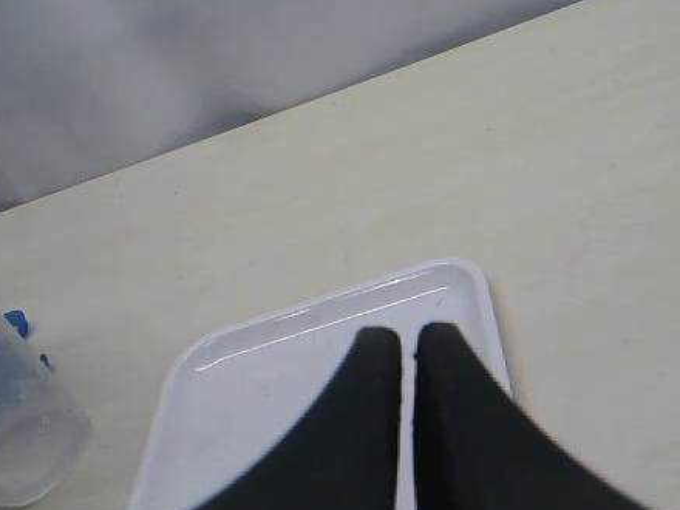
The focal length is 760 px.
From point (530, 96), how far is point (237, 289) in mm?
260

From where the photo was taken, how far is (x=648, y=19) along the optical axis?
0.585 metres

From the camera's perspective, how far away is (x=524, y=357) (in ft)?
1.213

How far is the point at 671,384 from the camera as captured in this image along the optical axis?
1.068ft

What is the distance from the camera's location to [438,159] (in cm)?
54.5

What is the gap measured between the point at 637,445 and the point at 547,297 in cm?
10.0

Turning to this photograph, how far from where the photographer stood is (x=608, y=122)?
49.5 cm

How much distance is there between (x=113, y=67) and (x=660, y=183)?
507 mm

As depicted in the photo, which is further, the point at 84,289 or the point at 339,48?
the point at 339,48

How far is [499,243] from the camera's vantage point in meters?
0.443

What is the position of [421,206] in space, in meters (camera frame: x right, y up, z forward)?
(0.054, 0.033, 0.506)

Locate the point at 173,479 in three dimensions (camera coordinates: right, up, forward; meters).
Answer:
(-0.084, -0.114, 0.407)

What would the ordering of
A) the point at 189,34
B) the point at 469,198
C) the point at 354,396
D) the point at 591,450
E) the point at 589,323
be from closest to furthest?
the point at 354,396
the point at 591,450
the point at 589,323
the point at 469,198
the point at 189,34

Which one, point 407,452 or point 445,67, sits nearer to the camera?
point 407,452

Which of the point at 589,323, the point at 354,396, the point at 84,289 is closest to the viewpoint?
the point at 354,396

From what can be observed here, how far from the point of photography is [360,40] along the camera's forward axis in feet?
2.273

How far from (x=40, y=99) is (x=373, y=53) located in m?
0.319

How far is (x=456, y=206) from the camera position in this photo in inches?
19.27

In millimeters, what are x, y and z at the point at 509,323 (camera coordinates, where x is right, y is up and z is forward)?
(87, -35, 391)

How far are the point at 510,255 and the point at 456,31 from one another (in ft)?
1.079

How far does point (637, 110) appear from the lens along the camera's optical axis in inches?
19.36

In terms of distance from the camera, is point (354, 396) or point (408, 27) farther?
point (408, 27)

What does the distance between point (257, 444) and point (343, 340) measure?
0.073 metres
